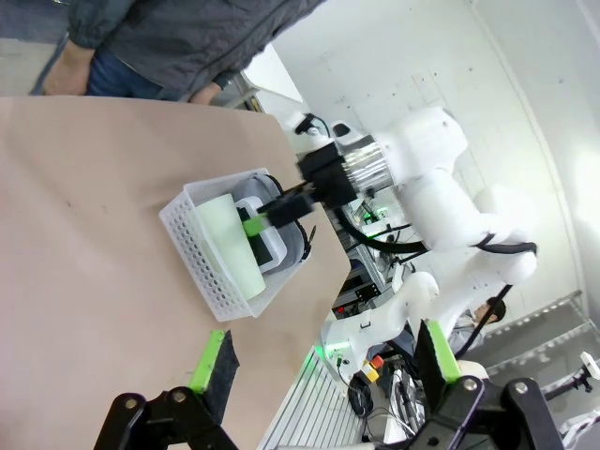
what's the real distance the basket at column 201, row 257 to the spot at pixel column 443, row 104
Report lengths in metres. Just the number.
2.887
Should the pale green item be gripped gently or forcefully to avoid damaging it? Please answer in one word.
Gently
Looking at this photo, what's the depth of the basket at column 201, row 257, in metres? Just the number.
0.475
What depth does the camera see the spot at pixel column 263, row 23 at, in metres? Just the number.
0.561
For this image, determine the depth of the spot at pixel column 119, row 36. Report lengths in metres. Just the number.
0.475
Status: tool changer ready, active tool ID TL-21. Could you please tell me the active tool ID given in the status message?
The active tool ID is TL-21.
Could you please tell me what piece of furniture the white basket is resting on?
A table
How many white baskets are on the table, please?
One
